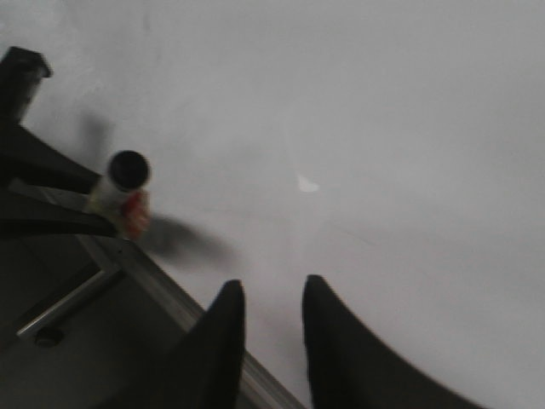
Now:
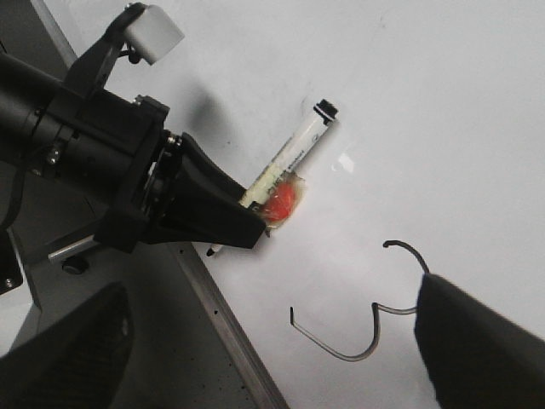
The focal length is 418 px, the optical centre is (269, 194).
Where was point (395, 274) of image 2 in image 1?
[257, 125]
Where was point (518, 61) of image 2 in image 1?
out of view
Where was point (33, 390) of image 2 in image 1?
on the gripper
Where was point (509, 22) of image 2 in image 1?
out of view
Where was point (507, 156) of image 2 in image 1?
out of view
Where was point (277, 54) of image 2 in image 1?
out of view
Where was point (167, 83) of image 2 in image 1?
hidden
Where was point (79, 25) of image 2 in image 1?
out of view
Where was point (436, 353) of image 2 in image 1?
on the gripper
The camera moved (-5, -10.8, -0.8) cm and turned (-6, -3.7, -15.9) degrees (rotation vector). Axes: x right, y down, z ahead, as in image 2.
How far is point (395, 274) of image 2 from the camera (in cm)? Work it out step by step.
In image 1: (257, 125)
Lens distortion: small
Without the rotation = (257, 125) rotated by (6, 3.7, 15.9) degrees = (310, 83)
Parallax in y = 83 - 274 = -191 px
Pixels from centre = 83 - 194 = -111 px
Depth = (focal length × move down - pixels from centre × move ahead) / parallax = (418 × (-10.8) - (-111) × (-0.8)) / (-191) = (-4514.4 - 88.8) / (-191) = -4603.2 / (-191) = 24.1 cm
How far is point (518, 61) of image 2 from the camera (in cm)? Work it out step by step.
In image 1: out of view, so can't triangulate
Depth by eye ≈ 21.7 cm
